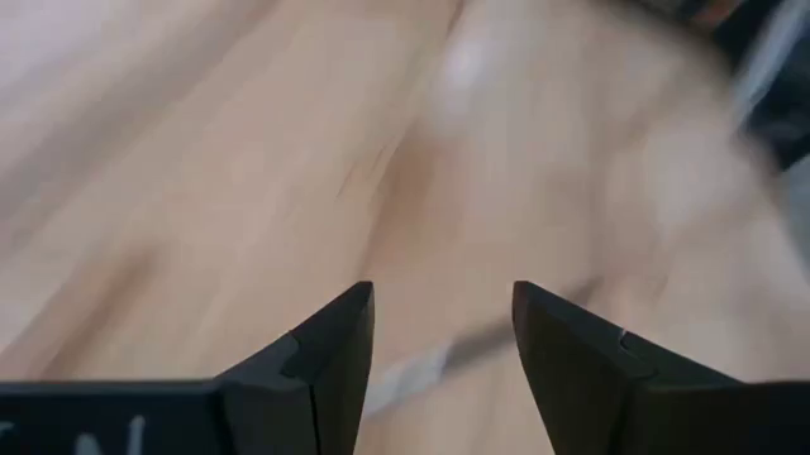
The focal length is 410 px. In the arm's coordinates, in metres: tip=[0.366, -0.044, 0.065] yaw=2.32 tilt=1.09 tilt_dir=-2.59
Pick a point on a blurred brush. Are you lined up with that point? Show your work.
Blurred brush: pixel (418, 368)
Spot straight below the gripper: (368, 390)
Gap right in the picture ≈ 0.021 m
Gap up in the picture ≈ 0.012 m
Picture right, in the arm's axes = (cos(yaw), sin(yaw)) = (cos(2.32), sin(2.32)) = (-0.681, 0.732)
Picture up, in the arm's axes = (-sin(yaw), cos(yaw)) = (-0.732, -0.681)
Move = gap right × picture right + gap up × picture up = 0.021 × (-0.681, 0.732) + 0.012 × (-0.732, -0.681) = (-0.023, 0.007) m
New position = tip + move = (0.366, -0.044) + (-0.023, 0.007) = (0.343, -0.037) m
Distance to move = √((-0.023)² + 0.007²) = 0.024 m
Lined up (within 0.02 m)? 0.024 ≥ 0.02, so no
